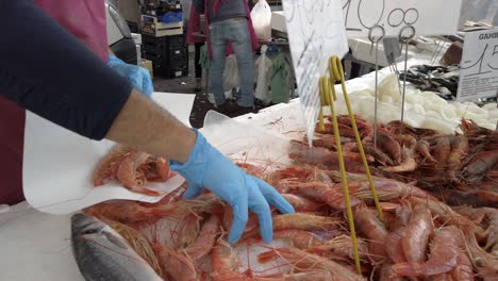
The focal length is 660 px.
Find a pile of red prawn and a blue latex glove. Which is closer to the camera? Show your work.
Pile of red prawn: at (131, 169), depth ≈ 129.9 cm
Blue latex glove: at (231, 188), depth ≈ 115.0 cm
Depths: 115.0 < 129.9
Closer to the camera: blue latex glove
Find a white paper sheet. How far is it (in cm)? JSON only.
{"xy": [77, 163], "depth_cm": 130.6}
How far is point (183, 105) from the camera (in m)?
1.511
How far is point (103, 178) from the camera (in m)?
1.284
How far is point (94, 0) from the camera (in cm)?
152.8
